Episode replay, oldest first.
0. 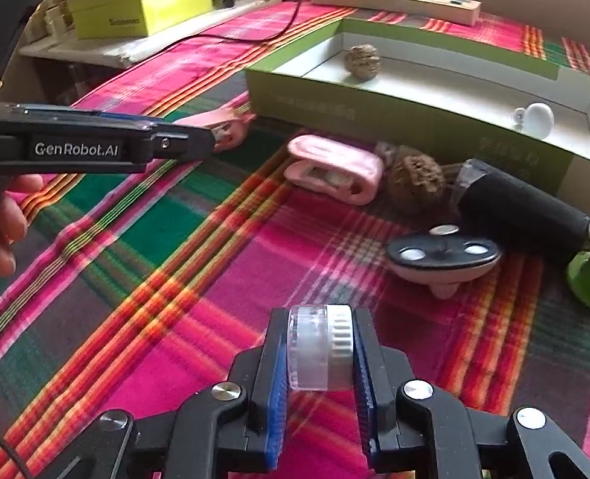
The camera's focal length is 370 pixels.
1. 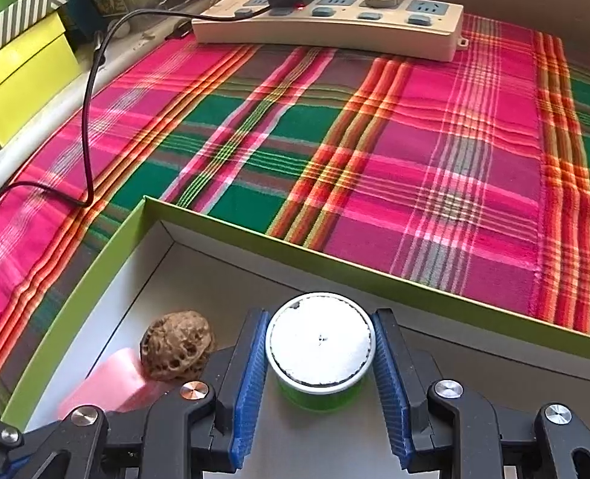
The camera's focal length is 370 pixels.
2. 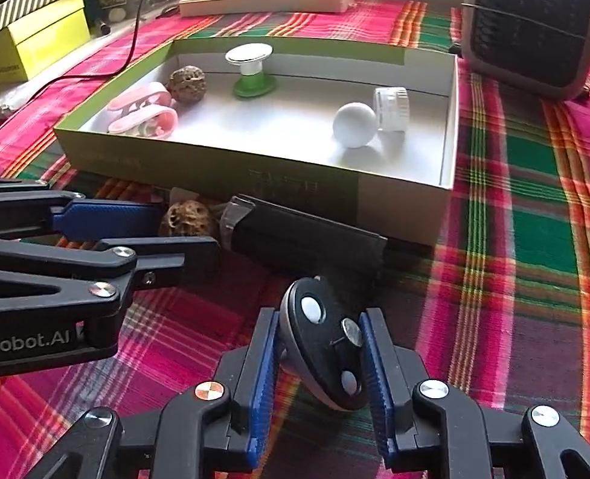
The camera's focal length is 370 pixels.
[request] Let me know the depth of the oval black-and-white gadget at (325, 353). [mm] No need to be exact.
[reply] 105
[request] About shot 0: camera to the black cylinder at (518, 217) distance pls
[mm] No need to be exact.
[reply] 142
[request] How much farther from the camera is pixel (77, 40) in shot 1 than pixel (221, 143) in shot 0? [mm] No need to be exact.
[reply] 213
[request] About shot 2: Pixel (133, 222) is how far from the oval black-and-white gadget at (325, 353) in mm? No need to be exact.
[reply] 109
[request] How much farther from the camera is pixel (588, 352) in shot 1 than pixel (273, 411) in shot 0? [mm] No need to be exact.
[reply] 20
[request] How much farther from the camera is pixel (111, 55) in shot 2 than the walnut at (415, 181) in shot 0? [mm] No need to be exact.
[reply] 230
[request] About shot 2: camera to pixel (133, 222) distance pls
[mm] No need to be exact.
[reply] 162
